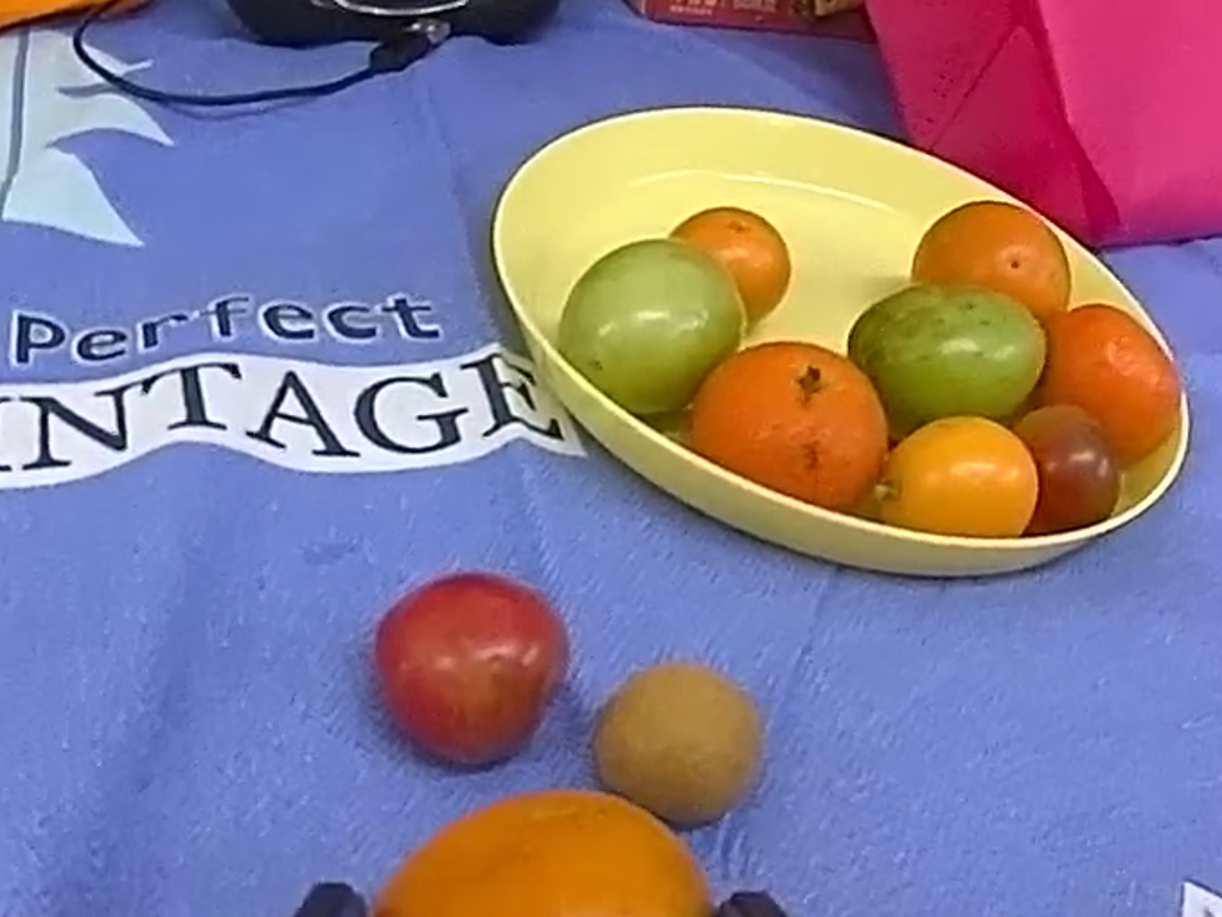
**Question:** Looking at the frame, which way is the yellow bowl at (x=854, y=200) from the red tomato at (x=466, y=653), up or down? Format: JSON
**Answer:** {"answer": "up"}

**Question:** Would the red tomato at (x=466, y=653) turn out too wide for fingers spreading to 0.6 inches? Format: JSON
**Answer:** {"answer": true}

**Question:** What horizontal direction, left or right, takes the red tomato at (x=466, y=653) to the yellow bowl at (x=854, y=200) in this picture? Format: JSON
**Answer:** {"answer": "right"}

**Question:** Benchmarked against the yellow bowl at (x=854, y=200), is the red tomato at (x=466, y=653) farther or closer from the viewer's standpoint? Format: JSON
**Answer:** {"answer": "closer"}

